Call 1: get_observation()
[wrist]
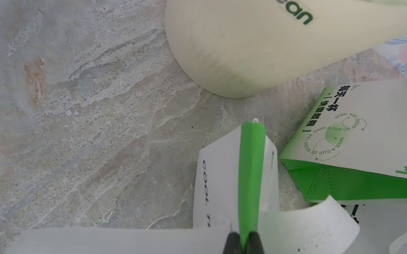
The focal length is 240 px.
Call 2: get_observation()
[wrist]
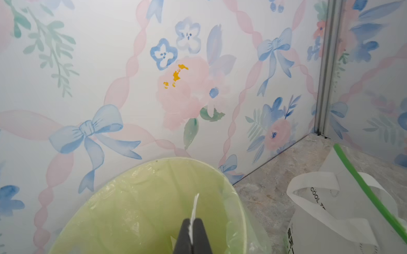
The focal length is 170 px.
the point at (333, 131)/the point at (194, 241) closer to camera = The point at (194, 241)
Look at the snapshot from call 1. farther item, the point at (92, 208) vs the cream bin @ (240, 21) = The point at (92, 208)
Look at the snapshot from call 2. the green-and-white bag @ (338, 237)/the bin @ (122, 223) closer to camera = The green-and-white bag
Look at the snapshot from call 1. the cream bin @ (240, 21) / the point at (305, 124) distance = 25.2 centimetres
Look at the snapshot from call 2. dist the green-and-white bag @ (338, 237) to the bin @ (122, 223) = 34.3 centimetres
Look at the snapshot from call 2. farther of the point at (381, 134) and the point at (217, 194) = The point at (381, 134)
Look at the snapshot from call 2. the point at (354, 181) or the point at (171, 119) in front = The point at (354, 181)
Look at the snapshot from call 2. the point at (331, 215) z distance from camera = 27.0 centimetres
